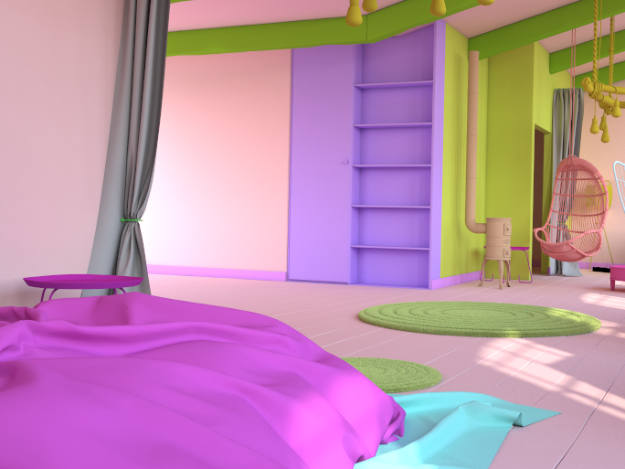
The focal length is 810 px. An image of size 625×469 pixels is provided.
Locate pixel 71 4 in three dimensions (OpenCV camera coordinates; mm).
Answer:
(-1398, -1342, 4804)

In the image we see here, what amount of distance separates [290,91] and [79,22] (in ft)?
16.7

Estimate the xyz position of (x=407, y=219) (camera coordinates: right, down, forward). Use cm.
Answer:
(110, -17, 939)

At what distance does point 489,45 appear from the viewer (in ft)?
32.5

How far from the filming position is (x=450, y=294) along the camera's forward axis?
848 cm

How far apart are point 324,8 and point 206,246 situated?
141 inches

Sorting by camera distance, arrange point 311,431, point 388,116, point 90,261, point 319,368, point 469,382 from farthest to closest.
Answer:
point 388,116, point 90,261, point 469,382, point 319,368, point 311,431

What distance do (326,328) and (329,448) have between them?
3.46 meters

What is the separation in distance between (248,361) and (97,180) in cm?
277

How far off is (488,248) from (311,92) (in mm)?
2798

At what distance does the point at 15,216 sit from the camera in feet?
14.8

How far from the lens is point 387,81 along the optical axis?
9485 millimetres

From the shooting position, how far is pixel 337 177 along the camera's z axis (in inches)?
375

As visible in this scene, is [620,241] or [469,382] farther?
[620,241]

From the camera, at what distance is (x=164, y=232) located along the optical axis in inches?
421

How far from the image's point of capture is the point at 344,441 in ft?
7.98

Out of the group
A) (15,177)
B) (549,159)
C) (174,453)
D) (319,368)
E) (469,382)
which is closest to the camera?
(174,453)

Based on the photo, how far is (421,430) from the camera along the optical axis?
3081mm

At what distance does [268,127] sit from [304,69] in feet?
2.76

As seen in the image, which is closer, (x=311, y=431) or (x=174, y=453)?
(x=174, y=453)

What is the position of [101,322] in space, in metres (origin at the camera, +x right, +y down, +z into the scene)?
(-0.79, 0.33, 3.12)

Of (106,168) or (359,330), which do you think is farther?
(359,330)

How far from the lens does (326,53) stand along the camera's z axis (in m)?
9.57
